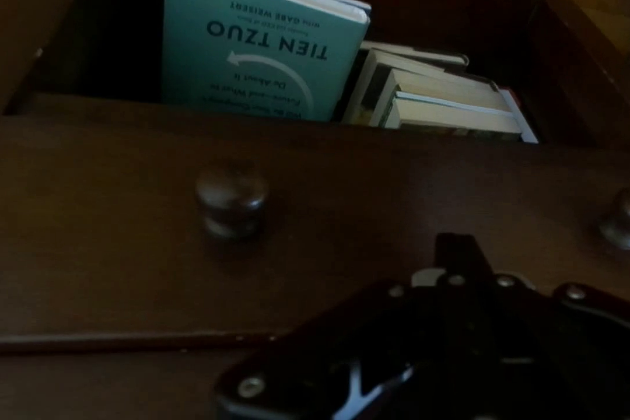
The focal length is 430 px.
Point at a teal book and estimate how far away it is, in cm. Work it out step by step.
Pixel: (259, 54)
Edges: (163, 54), (353, 61)
Apparent size = √((353 - 163)² + (61 - 54)²) = 190 px
True size ≈ 16.1 cm
Depth = focal length · true size / apparent size = 430 · 16.1 / 190 = 36.4 cm
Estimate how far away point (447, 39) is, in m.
0.46
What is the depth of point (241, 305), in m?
0.15
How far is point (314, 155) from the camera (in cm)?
21.0
